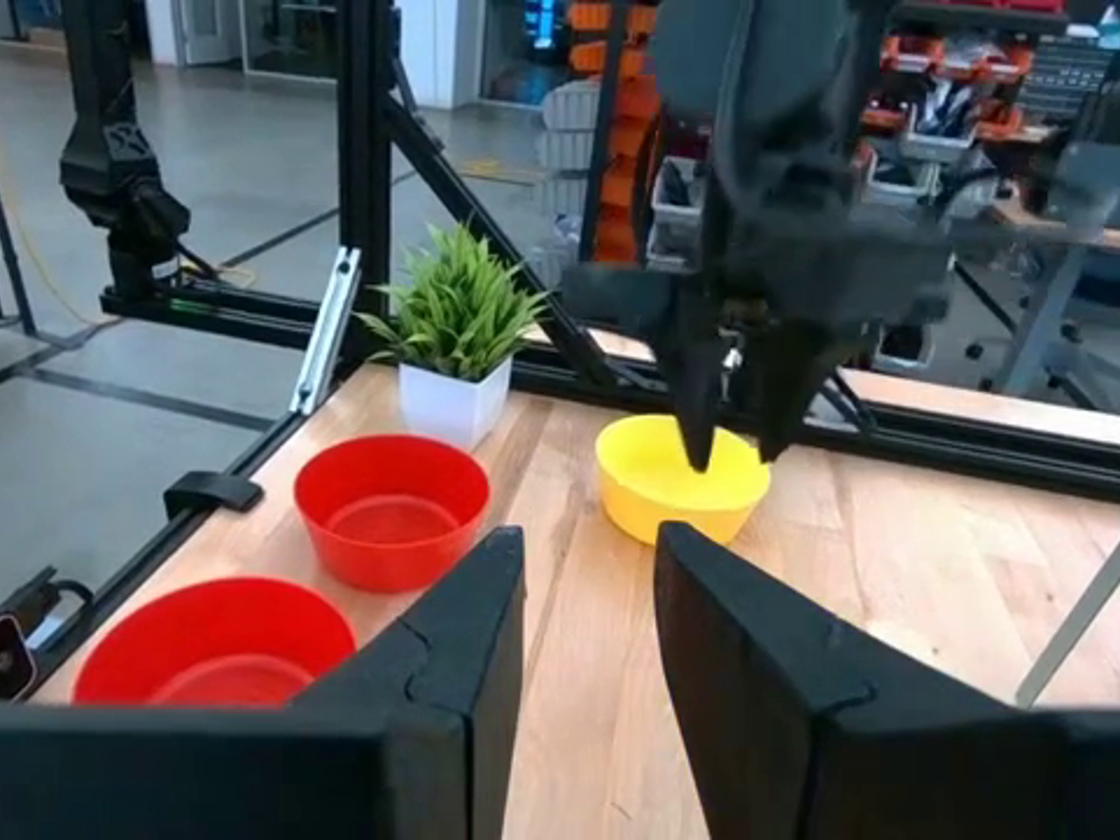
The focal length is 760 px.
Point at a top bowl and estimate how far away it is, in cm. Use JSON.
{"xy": [390, 491], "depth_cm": 52.0}
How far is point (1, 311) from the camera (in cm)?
244.4
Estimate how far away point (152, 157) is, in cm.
67.5
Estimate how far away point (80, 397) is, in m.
2.096
